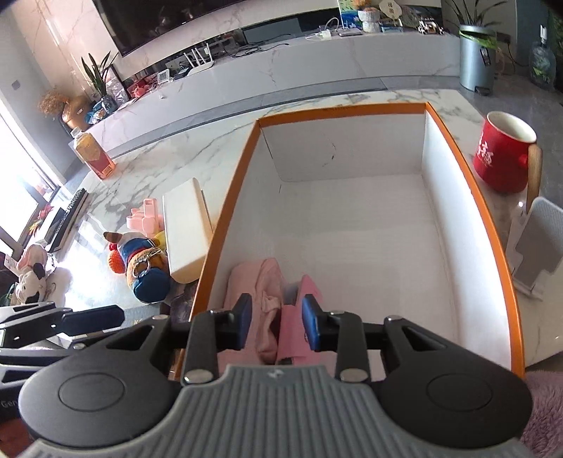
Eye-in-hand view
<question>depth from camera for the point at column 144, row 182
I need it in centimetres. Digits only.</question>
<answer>53.5</answer>
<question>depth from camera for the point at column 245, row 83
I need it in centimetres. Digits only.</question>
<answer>153.6</answer>
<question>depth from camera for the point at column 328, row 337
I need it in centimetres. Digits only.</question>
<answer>8.7</answer>
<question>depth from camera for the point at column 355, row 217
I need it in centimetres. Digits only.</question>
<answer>31.6</answer>
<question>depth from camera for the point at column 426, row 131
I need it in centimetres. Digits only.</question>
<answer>26.4</answer>
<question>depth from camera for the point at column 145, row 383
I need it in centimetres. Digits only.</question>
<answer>4.8</answer>
